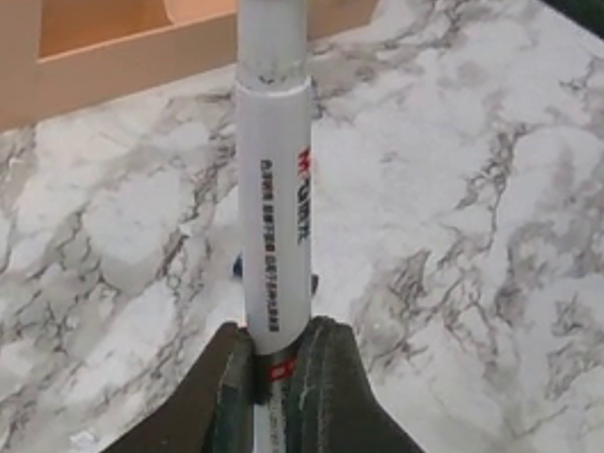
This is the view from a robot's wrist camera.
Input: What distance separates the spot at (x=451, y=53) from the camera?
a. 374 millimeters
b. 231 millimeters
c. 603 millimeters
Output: c.
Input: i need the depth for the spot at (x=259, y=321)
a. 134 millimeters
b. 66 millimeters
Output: a.
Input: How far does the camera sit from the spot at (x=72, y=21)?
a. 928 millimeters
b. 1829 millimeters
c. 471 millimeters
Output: c.
